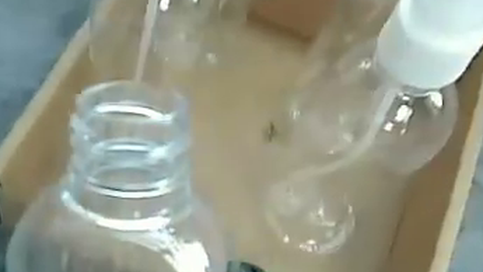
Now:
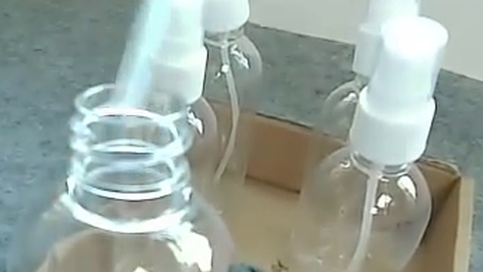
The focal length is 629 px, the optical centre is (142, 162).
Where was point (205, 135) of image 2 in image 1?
[202, 2]
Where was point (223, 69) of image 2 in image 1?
out of view
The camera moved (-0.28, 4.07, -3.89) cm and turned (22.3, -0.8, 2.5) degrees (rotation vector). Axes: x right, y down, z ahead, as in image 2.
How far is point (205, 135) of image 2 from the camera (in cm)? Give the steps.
Match in image 1: (202, 2)
Lens distortion: small
With the camera's turn undone = (202, 2) rotated by (-22.3, 0.8, -2.5) degrees = (208, 248)
Shift in y = 248 - 135 = 113 px
Pixels from centre = 248 - 162 = 86 px
Depth = (focal length * move down - pixels from centre * move ahead) / shift = (629 * 4.07 - 86 * (-3.89)) / 113 = (2560.03 - (-334.54)) / 113 = 2894.57 / 113 = 25.6 cm
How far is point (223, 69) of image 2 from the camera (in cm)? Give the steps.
Match in image 1: out of view, so can't triangulate
Depth by eye ≈ 27.4 cm
